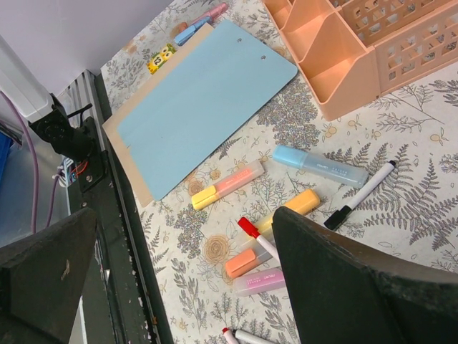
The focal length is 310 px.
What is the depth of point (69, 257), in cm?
11.4
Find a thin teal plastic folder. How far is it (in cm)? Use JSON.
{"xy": [230, 75], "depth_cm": 53.5}
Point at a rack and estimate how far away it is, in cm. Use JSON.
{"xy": [329, 29], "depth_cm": 38.7}
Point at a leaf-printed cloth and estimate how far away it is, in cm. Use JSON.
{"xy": [420, 128], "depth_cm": 35.0}
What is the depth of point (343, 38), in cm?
39.6
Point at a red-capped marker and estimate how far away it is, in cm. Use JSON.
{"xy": [245, 223], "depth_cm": 39.4}
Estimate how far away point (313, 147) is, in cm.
41.3
